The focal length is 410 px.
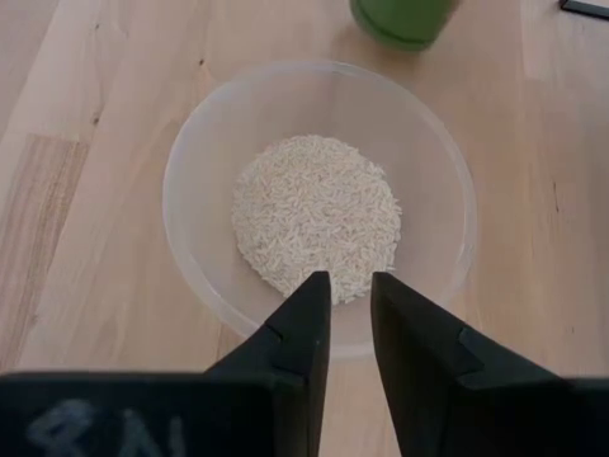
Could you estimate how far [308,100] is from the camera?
0.786 ft

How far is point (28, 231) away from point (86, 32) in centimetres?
13.5

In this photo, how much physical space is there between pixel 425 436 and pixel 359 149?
0.659 feet

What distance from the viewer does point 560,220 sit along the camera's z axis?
275 mm

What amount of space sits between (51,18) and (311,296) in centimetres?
28.2

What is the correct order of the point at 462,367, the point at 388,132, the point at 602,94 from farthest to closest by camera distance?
1. the point at 602,94
2. the point at 388,132
3. the point at 462,367

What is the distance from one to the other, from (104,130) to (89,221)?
0.188 ft

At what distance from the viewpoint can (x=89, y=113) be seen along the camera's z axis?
0.246m

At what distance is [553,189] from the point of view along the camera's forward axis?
281 millimetres

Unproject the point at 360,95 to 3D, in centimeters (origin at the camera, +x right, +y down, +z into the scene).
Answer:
(3.3, -7.6, 23.5)

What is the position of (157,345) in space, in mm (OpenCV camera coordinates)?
(-75, 60, 212)

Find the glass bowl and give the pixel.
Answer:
[319, 208]

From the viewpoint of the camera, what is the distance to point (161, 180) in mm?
239

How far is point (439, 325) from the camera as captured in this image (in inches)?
2.93

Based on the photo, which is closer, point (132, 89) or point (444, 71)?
point (132, 89)

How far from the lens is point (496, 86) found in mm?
301

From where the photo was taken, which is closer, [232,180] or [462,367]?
[462,367]

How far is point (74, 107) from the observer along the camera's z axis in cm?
24.6
